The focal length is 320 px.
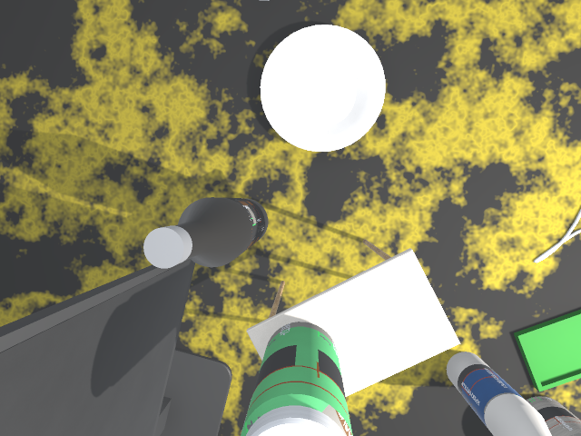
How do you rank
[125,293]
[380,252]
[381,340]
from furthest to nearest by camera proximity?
[380,252]
[381,340]
[125,293]

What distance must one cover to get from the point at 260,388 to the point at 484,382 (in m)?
0.37

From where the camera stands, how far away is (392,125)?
1.682ft

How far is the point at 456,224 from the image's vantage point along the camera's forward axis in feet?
1.69

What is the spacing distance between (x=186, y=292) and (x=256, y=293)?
0.13 m

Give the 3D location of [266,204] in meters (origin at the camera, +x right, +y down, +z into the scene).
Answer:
(-0.040, -0.022, 0.531)

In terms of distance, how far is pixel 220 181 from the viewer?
0.53 metres

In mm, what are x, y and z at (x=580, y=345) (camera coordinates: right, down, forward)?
(458, 202, 511)

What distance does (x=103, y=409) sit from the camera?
28.9 centimetres

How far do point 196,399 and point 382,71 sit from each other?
60.8cm

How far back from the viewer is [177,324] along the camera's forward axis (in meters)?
0.44

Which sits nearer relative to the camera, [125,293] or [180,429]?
[125,293]

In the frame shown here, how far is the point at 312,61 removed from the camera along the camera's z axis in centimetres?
51.1

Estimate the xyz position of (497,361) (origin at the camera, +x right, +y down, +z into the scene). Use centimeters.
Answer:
(33.5, 23.3, 52.3)

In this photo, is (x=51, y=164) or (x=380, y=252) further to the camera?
(x=51, y=164)

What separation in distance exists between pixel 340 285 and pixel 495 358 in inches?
14.84

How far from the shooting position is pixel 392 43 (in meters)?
0.51

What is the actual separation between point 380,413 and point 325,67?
1.875 ft

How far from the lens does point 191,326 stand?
1.804 feet

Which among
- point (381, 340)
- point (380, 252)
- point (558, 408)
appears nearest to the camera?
point (381, 340)

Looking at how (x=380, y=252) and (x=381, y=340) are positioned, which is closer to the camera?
(x=381, y=340)

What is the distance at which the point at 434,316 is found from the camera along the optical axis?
32.3 cm

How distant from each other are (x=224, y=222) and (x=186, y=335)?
324 mm
